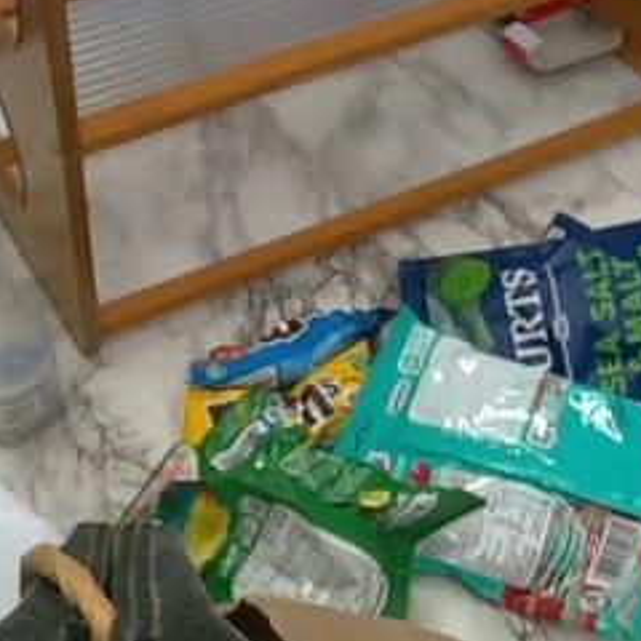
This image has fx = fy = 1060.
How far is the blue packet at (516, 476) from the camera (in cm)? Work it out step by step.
Actual size ≈ 11.7 cm
Edge pixels: (474, 591), (552, 378)
Size in the image = √((552 − 474)² + (591 − 378)²) = 227 px
Distance from the camera = focal length × actual size / size in the image = 1060 × 11.7 / 227 = 54.6 cm
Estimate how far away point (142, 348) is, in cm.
62.9
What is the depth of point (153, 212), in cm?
69.5
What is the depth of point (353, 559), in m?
0.485
